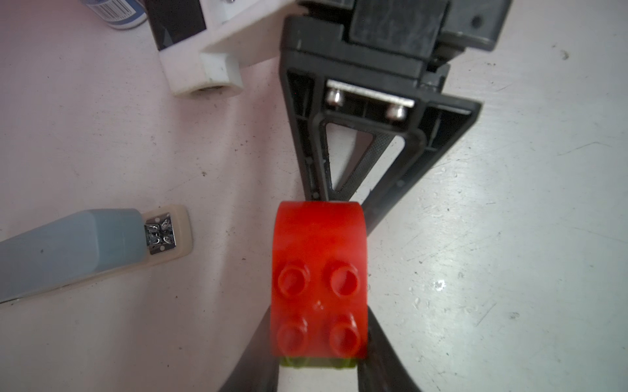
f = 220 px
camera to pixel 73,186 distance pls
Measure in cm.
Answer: 19.6 centimetres.
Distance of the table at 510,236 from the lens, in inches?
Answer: 6.2 inches.
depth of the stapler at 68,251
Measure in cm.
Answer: 12.0 centimetres.
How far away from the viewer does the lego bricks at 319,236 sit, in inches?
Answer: 2.8 inches.
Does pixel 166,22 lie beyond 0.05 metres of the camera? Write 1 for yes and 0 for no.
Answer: 1
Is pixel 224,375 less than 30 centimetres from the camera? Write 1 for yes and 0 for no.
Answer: 1
